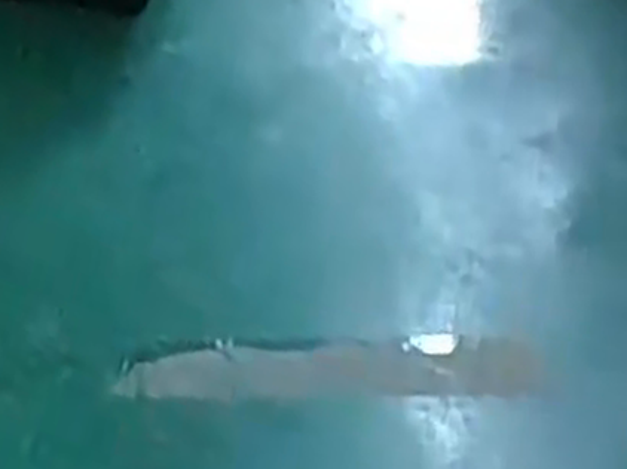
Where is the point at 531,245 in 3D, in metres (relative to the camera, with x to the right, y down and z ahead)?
(0.078, 0.004, 0.416)

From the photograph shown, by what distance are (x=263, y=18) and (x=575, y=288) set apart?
200 millimetres

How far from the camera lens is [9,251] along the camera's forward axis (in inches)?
17.14

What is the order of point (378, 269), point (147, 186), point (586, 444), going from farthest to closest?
point (147, 186), point (378, 269), point (586, 444)

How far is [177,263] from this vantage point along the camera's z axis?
420mm

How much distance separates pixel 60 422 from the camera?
0.378 m

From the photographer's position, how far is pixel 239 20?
519 mm

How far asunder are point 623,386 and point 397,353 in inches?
2.88

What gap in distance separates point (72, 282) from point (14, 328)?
0.082 ft

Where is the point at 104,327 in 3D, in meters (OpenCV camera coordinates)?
(-0.070, 0.031, 0.404)

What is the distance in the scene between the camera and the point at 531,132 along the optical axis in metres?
0.453

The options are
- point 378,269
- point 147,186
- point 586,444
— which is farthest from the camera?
point 147,186

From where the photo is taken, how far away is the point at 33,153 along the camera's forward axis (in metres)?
0.470

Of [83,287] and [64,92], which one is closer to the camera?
[83,287]

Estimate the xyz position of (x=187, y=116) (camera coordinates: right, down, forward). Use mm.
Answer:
(-50, -48, 472)

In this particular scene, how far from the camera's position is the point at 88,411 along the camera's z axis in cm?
38.0

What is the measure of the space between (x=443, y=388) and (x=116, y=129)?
17.9cm

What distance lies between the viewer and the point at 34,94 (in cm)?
49.3

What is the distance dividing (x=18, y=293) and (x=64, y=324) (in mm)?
26

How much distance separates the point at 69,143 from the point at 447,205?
15.5 centimetres

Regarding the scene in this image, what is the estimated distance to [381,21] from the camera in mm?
508

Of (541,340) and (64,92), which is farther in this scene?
(64,92)

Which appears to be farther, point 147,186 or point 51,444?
point 147,186
